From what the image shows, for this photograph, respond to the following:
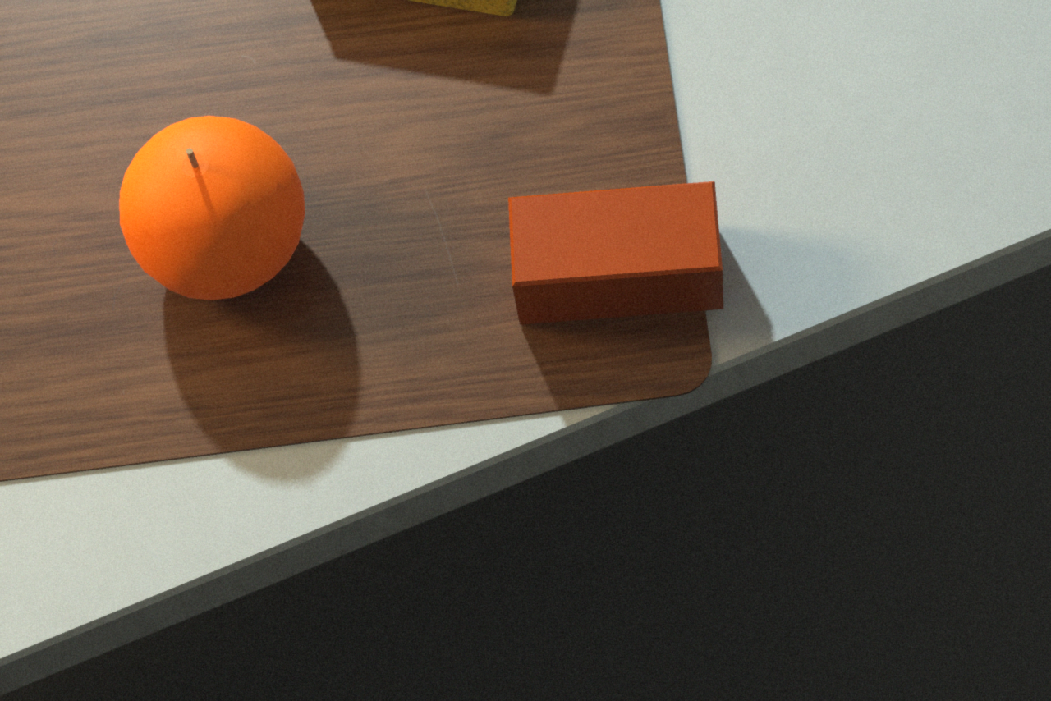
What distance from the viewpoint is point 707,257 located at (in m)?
0.900

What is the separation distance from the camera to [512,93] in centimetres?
97.7

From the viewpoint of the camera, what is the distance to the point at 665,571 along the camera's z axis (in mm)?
1730

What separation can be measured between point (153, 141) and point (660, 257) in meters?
0.191

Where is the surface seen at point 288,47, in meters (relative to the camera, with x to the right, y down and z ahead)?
(-0.095, -0.121, 0.995)

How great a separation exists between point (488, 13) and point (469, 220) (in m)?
0.094

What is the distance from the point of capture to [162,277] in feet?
3.002

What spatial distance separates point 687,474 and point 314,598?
0.276m

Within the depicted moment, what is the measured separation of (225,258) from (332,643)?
859 millimetres

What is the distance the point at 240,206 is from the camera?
89.8 centimetres

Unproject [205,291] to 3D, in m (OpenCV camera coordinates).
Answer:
(-0.117, -0.022, 0.915)

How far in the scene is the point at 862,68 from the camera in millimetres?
970

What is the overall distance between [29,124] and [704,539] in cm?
84.4

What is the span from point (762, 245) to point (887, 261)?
4.7 centimetres

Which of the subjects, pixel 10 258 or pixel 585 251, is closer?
pixel 585 251

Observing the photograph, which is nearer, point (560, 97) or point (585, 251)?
point (585, 251)

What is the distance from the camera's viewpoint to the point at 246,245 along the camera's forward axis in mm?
903

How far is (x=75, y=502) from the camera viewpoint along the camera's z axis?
0.917 metres

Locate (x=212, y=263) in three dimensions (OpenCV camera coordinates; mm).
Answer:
(-113, -32, 902)

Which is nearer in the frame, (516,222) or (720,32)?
(516,222)

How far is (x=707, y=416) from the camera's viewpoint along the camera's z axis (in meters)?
1.779
